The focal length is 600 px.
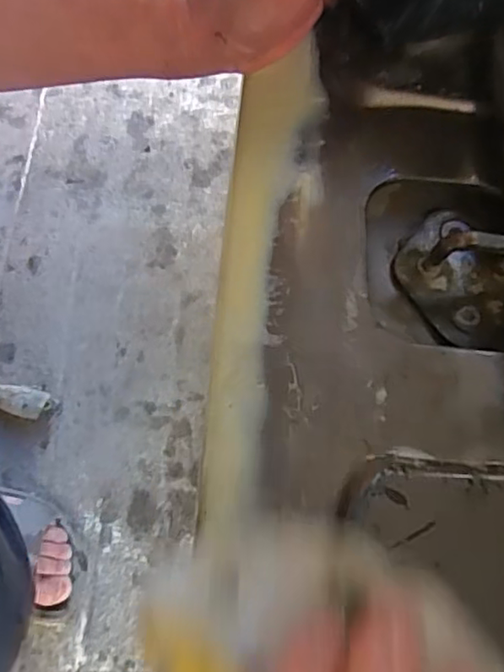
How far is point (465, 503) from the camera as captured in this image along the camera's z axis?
22.1 centimetres

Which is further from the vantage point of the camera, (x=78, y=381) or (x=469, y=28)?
(x=78, y=381)

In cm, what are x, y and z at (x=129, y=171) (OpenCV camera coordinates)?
(-18.2, -24.7, 85.0)

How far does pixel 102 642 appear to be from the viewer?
25.42 inches

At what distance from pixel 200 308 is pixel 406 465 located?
569mm

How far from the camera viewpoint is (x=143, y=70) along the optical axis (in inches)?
12.00

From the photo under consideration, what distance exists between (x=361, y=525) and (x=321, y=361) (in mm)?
62

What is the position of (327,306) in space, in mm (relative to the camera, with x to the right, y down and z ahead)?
(31, -14, 253)

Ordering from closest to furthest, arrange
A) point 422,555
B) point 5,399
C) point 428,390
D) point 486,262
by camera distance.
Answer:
point 422,555 → point 428,390 → point 486,262 → point 5,399

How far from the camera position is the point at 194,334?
76.4 cm

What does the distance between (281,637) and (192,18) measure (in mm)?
254

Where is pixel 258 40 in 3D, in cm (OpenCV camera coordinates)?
(0.3, -14.1, 26.9)

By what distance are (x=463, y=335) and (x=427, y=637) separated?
0.12m

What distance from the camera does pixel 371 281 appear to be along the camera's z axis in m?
0.27

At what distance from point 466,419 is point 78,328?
0.61 meters

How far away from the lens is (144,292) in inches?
31.01

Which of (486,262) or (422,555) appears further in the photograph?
(486,262)

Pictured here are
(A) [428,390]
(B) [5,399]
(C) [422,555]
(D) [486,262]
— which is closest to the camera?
(C) [422,555]

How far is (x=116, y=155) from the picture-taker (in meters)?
0.86

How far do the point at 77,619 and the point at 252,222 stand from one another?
1.768 feet

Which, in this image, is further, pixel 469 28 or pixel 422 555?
pixel 469 28

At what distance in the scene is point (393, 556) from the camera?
0.692 ft

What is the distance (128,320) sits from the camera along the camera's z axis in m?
0.77
